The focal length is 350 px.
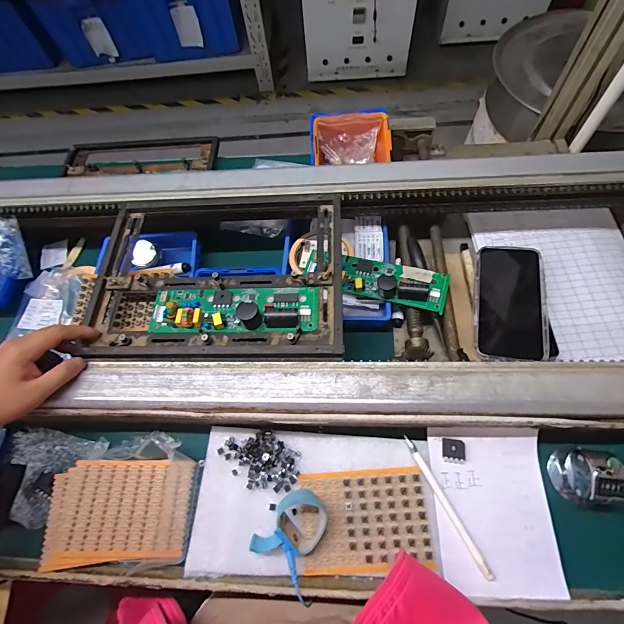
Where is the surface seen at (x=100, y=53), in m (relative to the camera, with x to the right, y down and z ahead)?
(-1.046, -1.279, 1.746)

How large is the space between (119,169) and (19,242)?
0.765 feet

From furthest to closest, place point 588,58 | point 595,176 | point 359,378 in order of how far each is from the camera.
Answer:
point 588,58, point 595,176, point 359,378

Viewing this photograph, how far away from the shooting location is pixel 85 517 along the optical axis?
363 mm

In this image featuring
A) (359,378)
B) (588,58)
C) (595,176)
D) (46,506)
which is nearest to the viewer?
(359,378)

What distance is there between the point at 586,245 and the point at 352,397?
0.439 meters

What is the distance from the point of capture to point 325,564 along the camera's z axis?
33.5cm

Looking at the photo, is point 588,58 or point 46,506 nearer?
point 46,506

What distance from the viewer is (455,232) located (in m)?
0.579

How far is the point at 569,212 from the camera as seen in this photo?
53.9 centimetres

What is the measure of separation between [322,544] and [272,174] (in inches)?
18.37

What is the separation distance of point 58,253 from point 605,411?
2.617ft

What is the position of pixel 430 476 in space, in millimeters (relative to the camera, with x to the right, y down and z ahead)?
(118, 165, 353)

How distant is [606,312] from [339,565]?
1.485 ft

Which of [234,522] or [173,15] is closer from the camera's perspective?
[234,522]

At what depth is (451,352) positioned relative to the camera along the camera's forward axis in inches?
17.17

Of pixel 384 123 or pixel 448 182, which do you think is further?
pixel 384 123

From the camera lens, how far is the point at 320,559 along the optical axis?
0.337m

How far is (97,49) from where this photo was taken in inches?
68.06

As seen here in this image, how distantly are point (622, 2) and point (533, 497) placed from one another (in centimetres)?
61.9

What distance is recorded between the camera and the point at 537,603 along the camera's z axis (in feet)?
0.993

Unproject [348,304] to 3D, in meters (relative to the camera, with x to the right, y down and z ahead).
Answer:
(0.051, -0.011, 0.493)

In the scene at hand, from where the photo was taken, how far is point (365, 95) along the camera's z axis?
6.212 ft
